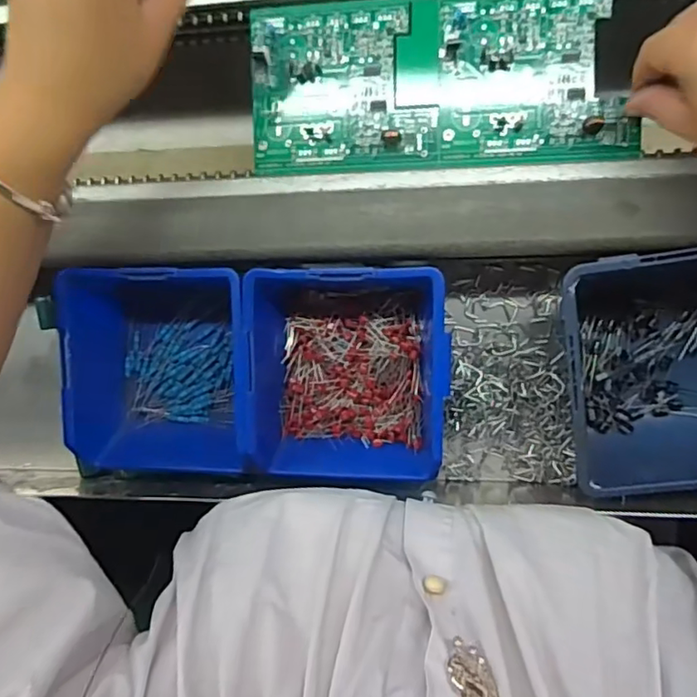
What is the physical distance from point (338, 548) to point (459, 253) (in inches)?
6.84

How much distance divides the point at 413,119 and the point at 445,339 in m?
0.129

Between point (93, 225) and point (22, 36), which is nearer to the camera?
point (22, 36)

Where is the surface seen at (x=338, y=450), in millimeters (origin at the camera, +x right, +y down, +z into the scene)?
(-7, 68, 388)

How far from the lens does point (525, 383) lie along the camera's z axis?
38.5cm

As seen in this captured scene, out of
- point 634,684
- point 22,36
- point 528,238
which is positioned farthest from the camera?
point 528,238

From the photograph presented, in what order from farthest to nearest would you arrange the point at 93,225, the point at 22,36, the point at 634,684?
the point at 93,225 → the point at 22,36 → the point at 634,684

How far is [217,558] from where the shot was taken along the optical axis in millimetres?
297

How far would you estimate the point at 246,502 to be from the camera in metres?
0.346

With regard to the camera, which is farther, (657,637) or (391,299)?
(391,299)

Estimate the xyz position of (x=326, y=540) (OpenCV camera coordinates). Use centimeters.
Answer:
(-1.1, 9.8, 29.6)

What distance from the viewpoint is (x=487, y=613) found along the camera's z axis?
0.263 metres

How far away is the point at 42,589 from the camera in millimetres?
248

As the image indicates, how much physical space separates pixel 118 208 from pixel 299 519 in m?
0.219

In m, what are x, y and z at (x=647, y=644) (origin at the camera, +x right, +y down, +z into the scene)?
(0.123, 0.122, 0.238)

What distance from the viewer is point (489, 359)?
39.0 cm

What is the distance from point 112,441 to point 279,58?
275 millimetres

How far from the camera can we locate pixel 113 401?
1.344 ft

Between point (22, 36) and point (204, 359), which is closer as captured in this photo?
point (22, 36)

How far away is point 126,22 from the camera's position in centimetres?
24.8

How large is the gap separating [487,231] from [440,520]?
0.162 metres

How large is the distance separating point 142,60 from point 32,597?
240 millimetres

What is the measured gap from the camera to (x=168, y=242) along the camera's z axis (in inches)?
13.93
